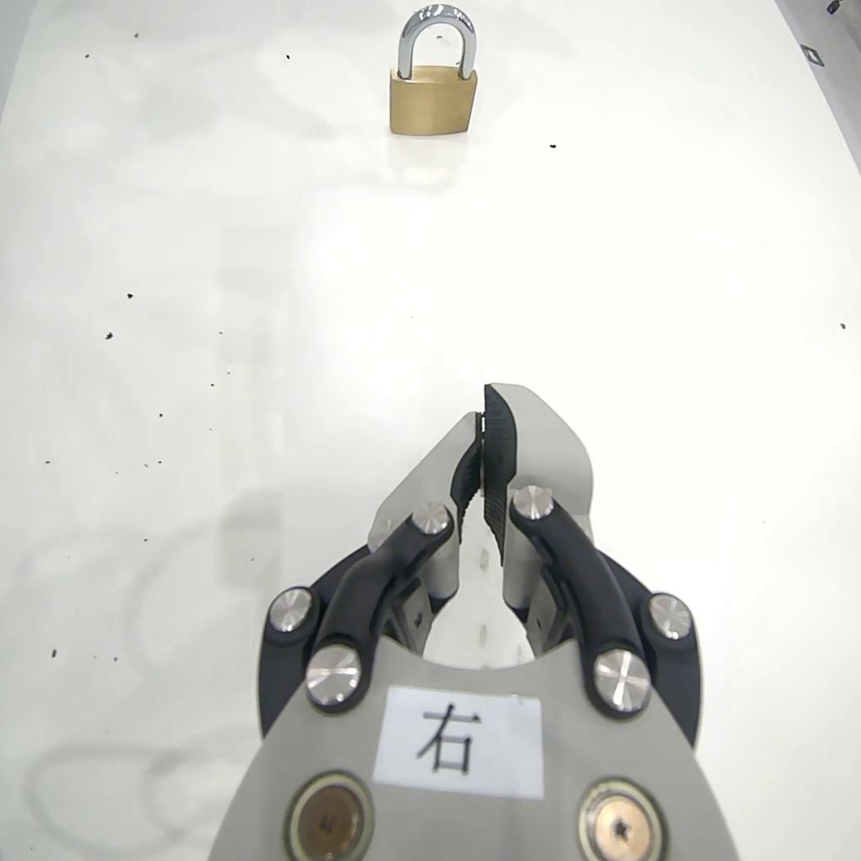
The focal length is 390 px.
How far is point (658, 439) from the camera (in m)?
0.207
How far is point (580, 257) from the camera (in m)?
0.223
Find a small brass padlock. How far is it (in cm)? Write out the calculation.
Location: (434, 92)
Edges: (391, 70), (474, 70)
Apparent size = 474 − 391 = 83 px
Real size ≈ 4.3 cm
Depth = focal length × real size / apparent size = 390 × 4.3 / 83 = 20.2 cm
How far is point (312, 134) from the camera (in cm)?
20.8
